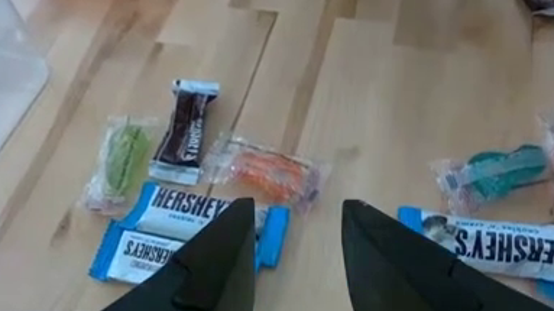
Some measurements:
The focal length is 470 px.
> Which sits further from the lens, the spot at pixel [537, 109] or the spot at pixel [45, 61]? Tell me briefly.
Probably the spot at pixel [45, 61].
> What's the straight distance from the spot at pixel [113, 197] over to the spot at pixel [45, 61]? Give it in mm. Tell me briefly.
~147mm
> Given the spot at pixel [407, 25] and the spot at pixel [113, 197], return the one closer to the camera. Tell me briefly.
The spot at pixel [113, 197] is nearer.
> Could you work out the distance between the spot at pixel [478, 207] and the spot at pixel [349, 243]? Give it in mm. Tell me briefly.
My estimate is 183mm.
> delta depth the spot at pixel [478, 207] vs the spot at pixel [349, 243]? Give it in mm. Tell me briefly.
by 157mm
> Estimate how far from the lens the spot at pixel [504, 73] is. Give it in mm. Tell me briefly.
Close to 301mm.
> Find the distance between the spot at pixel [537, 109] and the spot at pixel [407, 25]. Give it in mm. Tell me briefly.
It's about 102mm.
